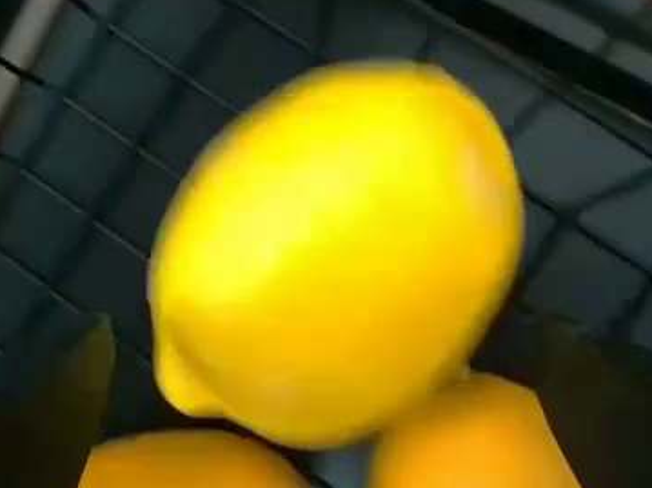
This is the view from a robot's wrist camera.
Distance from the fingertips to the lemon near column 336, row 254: 1.8 centimetres.
